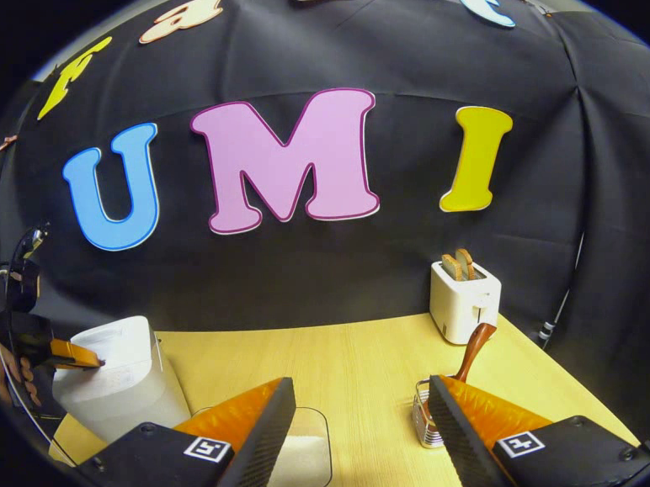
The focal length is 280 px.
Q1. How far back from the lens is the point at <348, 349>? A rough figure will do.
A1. 0.59m

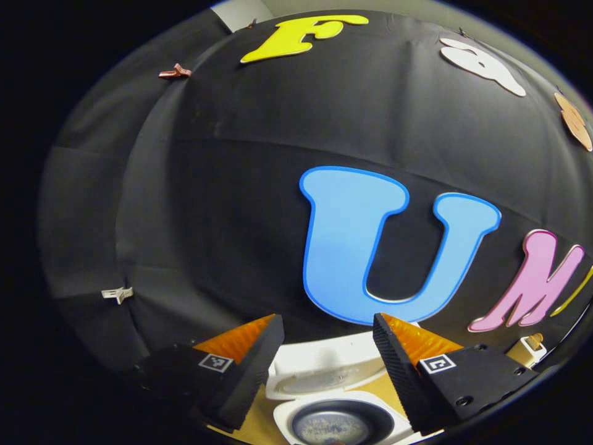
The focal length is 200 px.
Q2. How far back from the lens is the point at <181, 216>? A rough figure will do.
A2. 0.42m

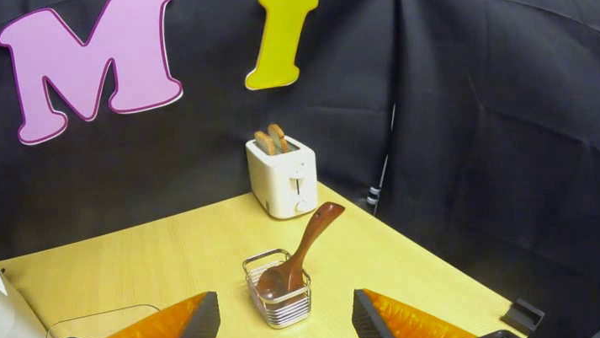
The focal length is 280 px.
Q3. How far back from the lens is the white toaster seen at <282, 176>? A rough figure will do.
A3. 0.59m

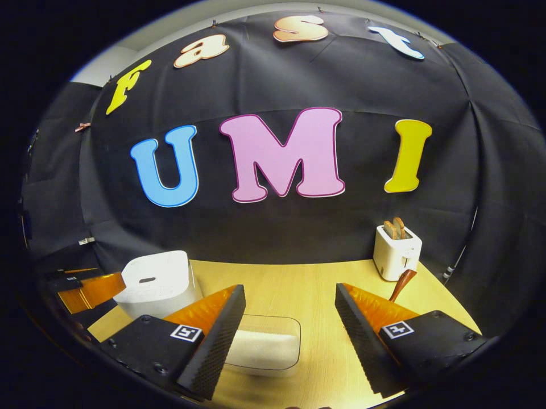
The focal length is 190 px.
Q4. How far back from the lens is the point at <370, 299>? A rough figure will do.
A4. 0.10m

